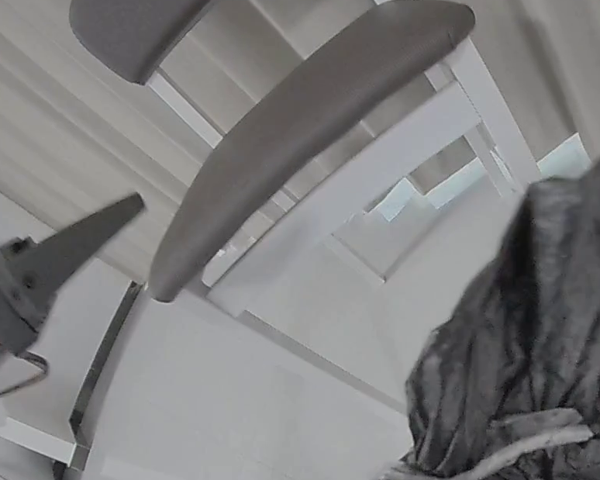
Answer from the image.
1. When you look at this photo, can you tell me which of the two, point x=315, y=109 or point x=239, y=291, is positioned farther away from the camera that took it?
Point x=239, y=291 is the more distant one.
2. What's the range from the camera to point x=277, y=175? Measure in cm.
Looks like 33.5 centimetres.
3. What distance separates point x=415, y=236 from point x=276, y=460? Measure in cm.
Best guess: 58.3 centimetres.
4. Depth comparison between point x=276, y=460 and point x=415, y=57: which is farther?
Point x=276, y=460.
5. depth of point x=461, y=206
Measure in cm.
Maybe 85.6 centimetres.
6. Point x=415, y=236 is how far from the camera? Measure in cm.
Roughly 91.1 centimetres.
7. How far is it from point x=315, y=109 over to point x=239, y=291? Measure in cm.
Roughly 19.0 centimetres in a straight line.
